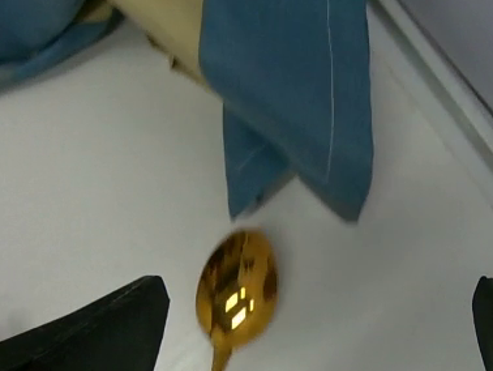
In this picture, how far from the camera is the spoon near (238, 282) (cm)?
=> 26.6
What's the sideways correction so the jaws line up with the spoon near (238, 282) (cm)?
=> 4.1 to the left
